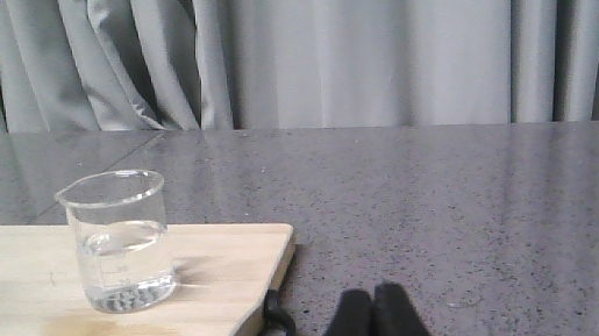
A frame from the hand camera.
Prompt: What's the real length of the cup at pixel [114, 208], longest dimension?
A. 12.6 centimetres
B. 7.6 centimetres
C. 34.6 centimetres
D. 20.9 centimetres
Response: B

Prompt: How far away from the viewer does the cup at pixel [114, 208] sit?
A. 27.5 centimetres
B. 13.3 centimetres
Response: A

